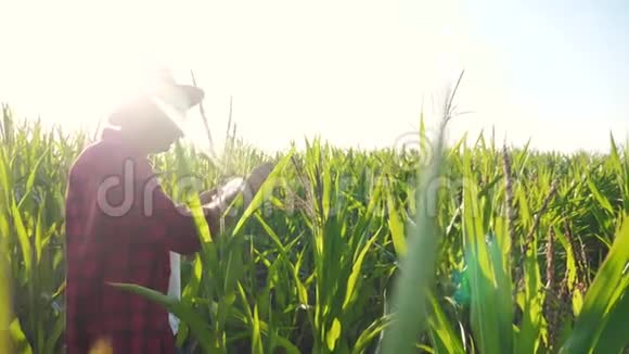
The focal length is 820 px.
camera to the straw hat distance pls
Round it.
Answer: about 2.7 meters
